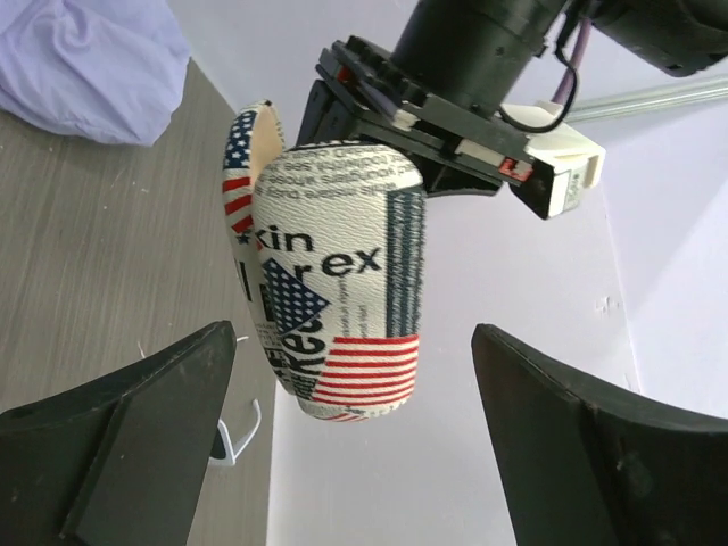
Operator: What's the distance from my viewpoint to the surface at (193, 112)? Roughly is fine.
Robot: Around 63 cm.
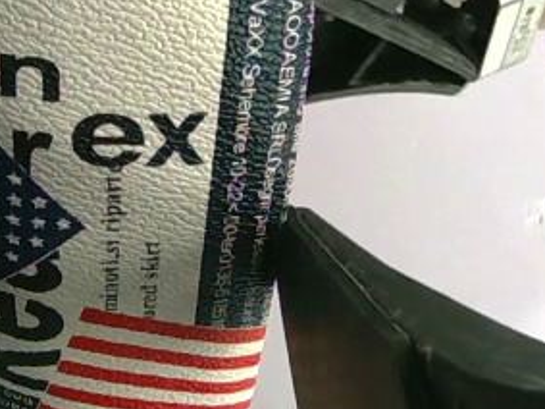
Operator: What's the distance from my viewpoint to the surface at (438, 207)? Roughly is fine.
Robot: Around 78 cm.
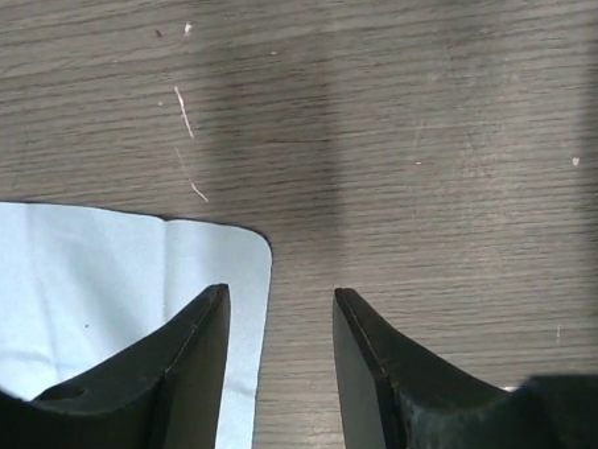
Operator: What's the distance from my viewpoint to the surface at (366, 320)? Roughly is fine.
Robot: Around 11 cm.
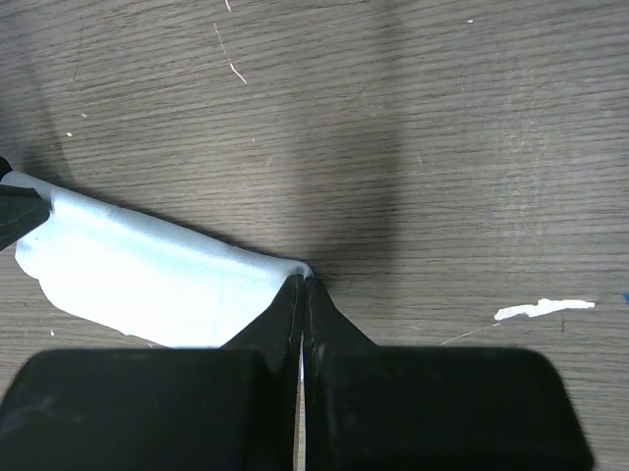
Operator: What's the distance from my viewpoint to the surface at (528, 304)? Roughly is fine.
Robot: Around 13 cm.
